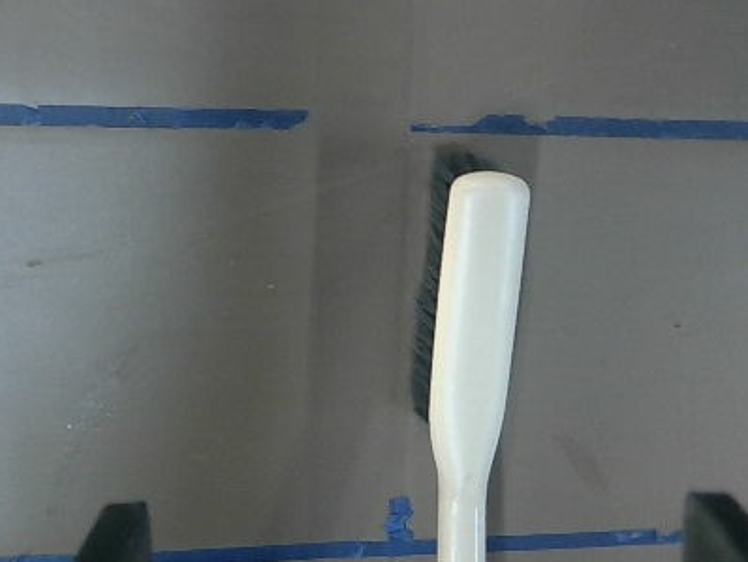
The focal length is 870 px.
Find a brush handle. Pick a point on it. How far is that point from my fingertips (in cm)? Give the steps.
Where the fingertips would meet: at (411, 520), depth ~ 16.0 cm
Brush handle: at (491, 203), depth ~ 40.1 cm
Forward = object depth - fingertip depth = 40.1 - 16.0 = 24.1 cm
Right of the fingertips ~ 5.6 cm
Down from the fingertips ~ -5.9 cm
Total distance = sqrt(forward**2 + right**2 + down**2) = sqrt(24.1**2 + 5.6**2 + (-5.9)**2) = 25.4 cm
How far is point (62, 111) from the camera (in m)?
0.420
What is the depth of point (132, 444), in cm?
45.9
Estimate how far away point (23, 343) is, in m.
0.441
